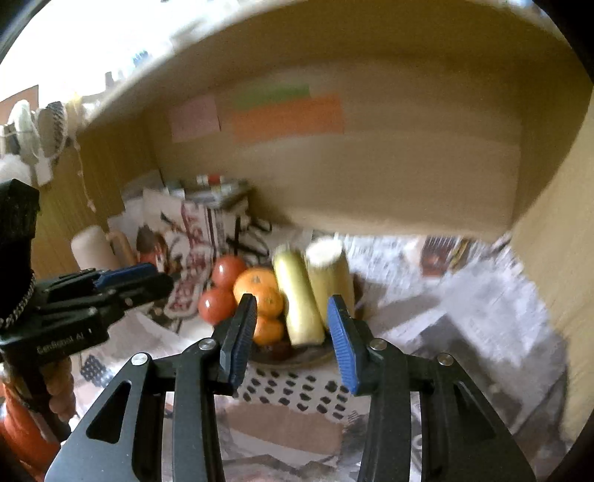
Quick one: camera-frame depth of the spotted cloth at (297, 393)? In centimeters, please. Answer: 18.7 cm
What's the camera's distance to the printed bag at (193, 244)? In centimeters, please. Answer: 39.5 cm
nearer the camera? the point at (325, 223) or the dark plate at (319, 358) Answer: The dark plate at (319, 358)
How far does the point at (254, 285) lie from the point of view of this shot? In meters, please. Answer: 0.259 m
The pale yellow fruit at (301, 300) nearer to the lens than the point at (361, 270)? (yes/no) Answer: Yes
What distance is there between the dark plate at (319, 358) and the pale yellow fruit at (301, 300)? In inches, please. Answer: 2.5 in
